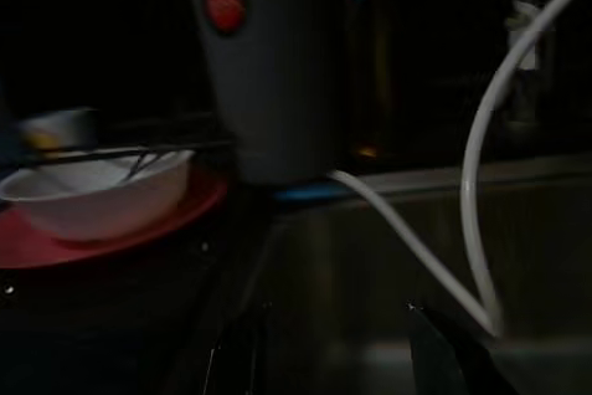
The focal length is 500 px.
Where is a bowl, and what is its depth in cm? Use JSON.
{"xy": [75, 200], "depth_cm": 35.1}
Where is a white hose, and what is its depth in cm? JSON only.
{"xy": [488, 314], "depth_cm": 37.1}
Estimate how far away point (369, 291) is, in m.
0.522
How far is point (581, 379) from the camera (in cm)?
50.3
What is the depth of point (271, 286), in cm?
41.9
